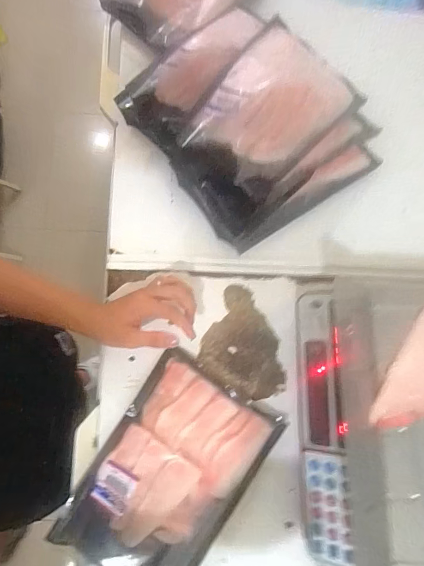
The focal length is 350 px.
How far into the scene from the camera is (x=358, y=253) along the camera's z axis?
1.997 ft

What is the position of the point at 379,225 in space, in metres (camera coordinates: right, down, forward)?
(0.266, -0.091, 0.620)

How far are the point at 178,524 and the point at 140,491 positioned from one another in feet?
0.222

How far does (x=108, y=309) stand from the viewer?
0.460m

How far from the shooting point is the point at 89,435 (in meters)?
0.492

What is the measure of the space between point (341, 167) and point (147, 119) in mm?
318

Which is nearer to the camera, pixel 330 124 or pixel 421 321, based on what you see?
pixel 421 321

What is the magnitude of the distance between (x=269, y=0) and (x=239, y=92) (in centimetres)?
31.6

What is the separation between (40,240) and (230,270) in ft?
4.310

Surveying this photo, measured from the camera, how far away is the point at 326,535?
17.89 inches

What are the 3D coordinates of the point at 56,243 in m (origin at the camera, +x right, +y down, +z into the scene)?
(-0.737, -0.182, 1.584)

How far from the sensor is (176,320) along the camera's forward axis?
462 mm

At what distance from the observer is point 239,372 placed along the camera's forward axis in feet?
1.736

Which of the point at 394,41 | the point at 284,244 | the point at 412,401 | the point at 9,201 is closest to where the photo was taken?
the point at 412,401

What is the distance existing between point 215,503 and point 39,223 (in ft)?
4.945

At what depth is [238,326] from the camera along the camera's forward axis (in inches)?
21.49

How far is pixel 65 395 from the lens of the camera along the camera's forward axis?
639mm

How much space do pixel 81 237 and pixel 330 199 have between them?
1285mm

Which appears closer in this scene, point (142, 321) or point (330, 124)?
point (142, 321)

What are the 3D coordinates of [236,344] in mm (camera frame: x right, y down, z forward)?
(33, 94, 539)

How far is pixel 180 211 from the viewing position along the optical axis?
576 millimetres

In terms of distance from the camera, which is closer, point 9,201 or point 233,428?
point 233,428

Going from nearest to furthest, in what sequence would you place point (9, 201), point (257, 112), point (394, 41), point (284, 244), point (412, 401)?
point (412, 401), point (257, 112), point (284, 244), point (394, 41), point (9, 201)
